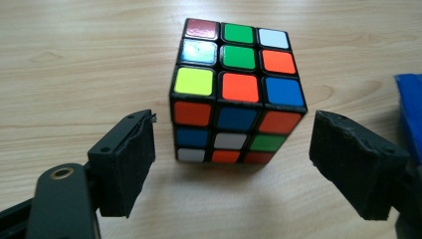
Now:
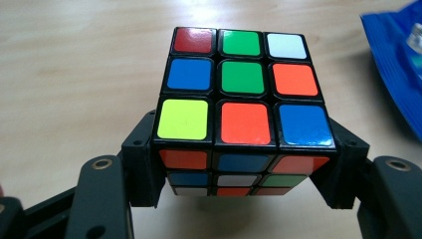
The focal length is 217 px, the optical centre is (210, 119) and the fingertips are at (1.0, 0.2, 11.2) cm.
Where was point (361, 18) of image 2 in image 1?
[396, 78]
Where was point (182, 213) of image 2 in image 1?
out of view
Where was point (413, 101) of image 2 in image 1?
out of view
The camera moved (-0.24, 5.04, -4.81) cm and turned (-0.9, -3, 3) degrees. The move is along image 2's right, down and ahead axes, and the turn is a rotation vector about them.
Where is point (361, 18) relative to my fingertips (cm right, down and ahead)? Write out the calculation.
In image 1: (396, 78)
Lens distortion: small
Corrected for the turn = (396, 78) rotated by (0.9, 3, -3) degrees = (415, 62)
Disparity in x = 415 - 361 = 54 px
Pixels from centre = 415 - 210 = 205 px
Depth = (focal length · move right - pixels from centre · move ahead) / disparity = (217 · (-0.24) - 205 · (-4.81)) / 54 = (-52.08 - (-986.05)) / 54 = 933.97 / 54 = 17.3 cm
Right of the camera ≈ 12.2 cm
Down from the camera ≈ -8.2 cm
From the fingertips = (right, down, depth) - fingertips = (12.2, -8.2, 17.3) - (1.0, 0.2, 11.2) = (11.2, -8.4, 6.1) cm
Between the fingers? no
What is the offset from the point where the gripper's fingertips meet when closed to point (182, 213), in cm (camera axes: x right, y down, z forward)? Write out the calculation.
In image 1: out of view, so can't triangulate
Estimated depth ≈ 12.2 cm
Right of the camera = (x - centre x) · depth / focal length = (182 - 210) · 12.2 / 217 = -1.6 cm
Down from the camera = (y - centre y) · depth / focal length = (213 - 119) · 12.2 / 217 = 5.3 cm
From the fingertips = (right, down, depth) - fingertips = (-1.6, 5.3, 12.2) - (1.0, 0.2, 11.2) = (-2.6, 5.1, 1.0) cm
Between the fingers? no
